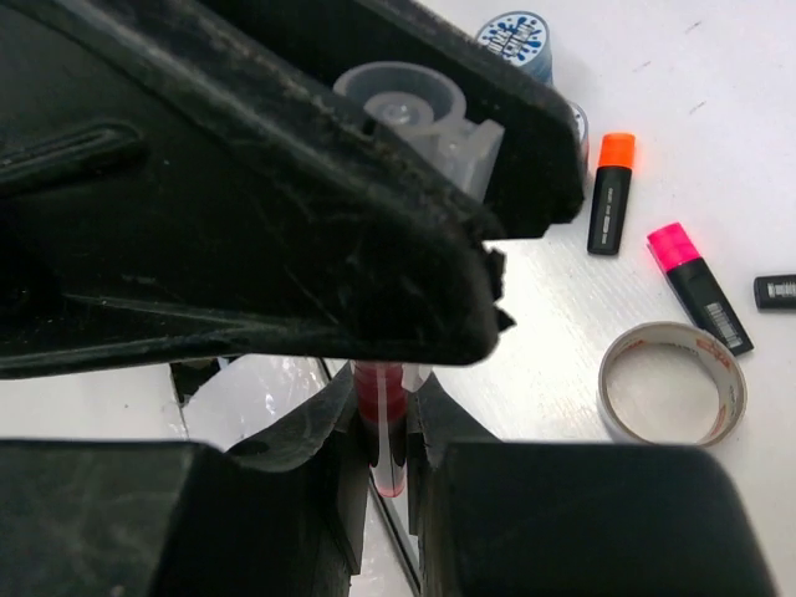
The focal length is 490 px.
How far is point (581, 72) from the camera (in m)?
0.452
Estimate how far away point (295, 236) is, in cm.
4.9
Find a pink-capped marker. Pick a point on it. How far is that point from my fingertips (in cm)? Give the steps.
Where the fingertips would meet: pixel (389, 357), depth ≈ 14.9 cm
Pink-capped marker: pixel (689, 276), depth ≈ 35.0 cm
Forward = object depth - fingertip depth = 35.0 - 14.9 = 20.1 cm
Right of the fingertips ≈ 20.9 cm
Down from the fingertips ≈ -3.2 cm
Distance = √(forward² + right² + down²) = √(20.1² + 20.9² + (-3.2)²) = 29.2 cm
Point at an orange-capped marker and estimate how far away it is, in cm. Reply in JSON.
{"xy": [615, 171], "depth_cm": 39.3}
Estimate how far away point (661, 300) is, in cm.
36.6
